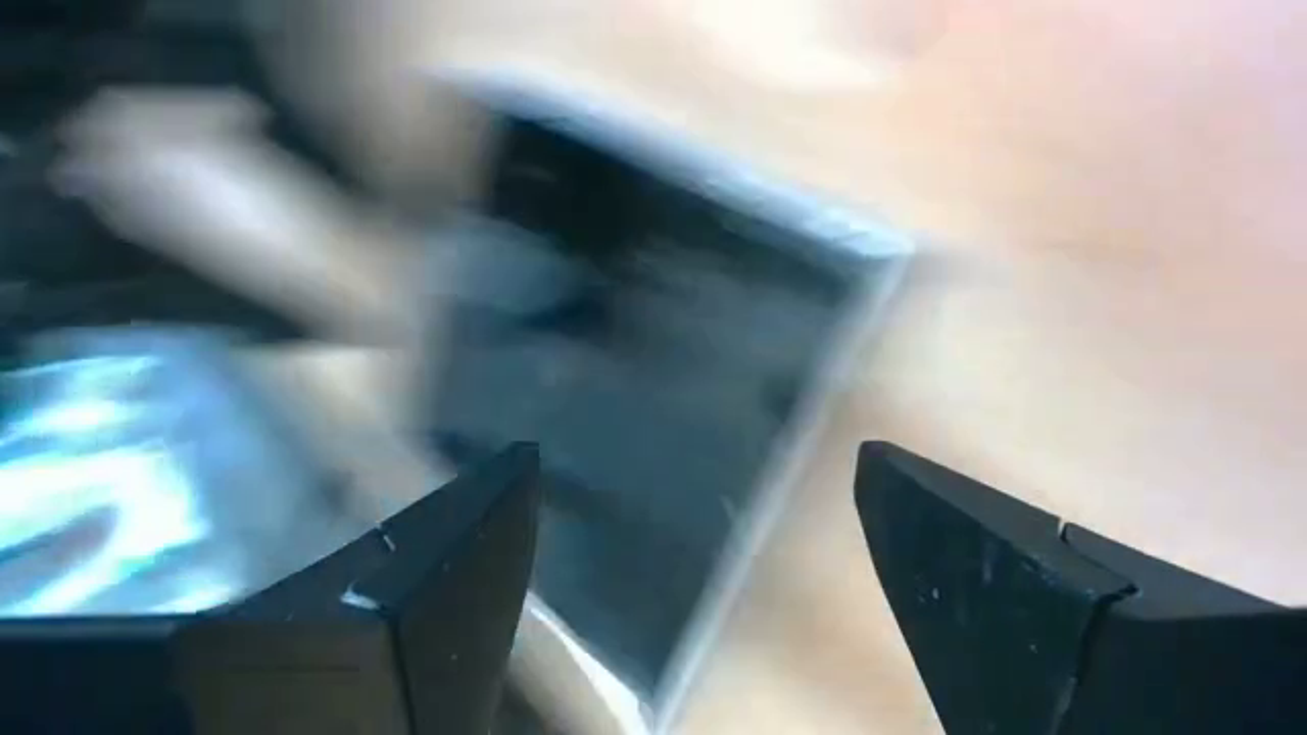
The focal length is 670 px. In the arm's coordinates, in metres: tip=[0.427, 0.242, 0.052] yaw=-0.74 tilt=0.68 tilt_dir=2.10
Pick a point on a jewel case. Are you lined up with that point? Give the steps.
Jewel case: at (636, 470)
Spot straight below the gripper: (838, 422)
Gap right in the image ≈ -0.053 m
Gap up in the image ≈ -0.020 m
Image right, in the arm's axes = (cos(yaw), sin(yaw)) = (cos(-0.74), sin(-0.74)) = (0.738, -0.674)
Image up, in the arm's axes = (-sin(yaw), cos(yaw)) = (0.674, 0.738)
Move = gap right * image right + gap up * image up = -0.053 * (0.738, -0.674) + (-0.020) * (0.674, 0.738) = (-0.053, 0.021) m
New position = tip + move = (0.427, 0.242) + (-0.053, 0.021) = (0.374, 0.263) m
Distance to move = sqrt((-0.053)^2 + 0.021^2) = 0.057 m
Lined up (within 0.02 m)? 0.057 >= 0.02, so no
